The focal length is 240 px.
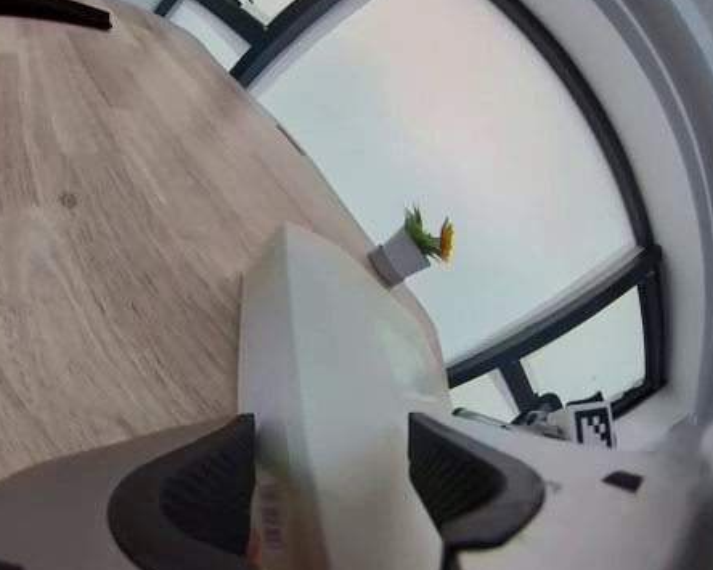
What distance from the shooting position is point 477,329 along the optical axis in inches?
41.56

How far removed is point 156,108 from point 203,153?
87 mm

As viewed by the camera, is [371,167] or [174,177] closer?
[174,177]

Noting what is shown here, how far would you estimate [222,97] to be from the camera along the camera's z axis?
38.2 centimetres

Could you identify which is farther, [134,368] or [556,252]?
[556,252]

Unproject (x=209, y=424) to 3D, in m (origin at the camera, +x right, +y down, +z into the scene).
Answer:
(-0.048, 0.046, 0.065)

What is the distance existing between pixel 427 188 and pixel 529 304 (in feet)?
2.21

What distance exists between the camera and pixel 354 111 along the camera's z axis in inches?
33.86

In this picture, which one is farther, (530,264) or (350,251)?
(530,264)

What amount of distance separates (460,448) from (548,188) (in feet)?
3.73

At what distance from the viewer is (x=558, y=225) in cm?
84.8

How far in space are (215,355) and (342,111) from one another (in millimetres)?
1052

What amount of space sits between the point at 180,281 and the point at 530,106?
1.21 meters

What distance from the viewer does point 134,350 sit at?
3.33 inches

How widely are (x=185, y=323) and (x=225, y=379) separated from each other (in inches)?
1.55

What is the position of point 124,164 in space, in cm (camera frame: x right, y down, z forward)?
(-17.3, -9.5, 12.8)

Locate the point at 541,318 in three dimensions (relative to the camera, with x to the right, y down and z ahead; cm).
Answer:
(83.0, 14.2, 94.7)

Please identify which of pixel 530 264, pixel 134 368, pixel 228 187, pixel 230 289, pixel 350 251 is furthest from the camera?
pixel 530 264

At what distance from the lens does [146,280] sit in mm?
109

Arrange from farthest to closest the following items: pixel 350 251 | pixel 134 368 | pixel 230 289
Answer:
pixel 350 251 > pixel 230 289 > pixel 134 368

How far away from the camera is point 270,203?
29.3 cm

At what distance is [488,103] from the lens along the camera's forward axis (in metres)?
0.76

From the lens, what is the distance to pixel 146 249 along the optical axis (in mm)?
118
